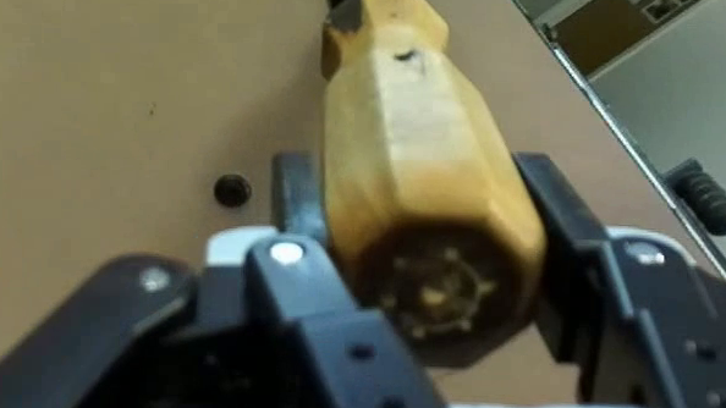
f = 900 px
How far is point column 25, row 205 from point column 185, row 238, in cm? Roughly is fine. They're about 6 centimeters apart.
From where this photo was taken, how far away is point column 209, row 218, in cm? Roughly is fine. 33 centimeters, roughly.
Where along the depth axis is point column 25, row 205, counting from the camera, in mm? Depth: 322 millimeters.
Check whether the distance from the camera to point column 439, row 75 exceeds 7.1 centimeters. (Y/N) Y
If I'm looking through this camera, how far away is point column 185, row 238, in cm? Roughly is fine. That's 33 centimeters.
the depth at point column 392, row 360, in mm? 99 millimeters from the camera.
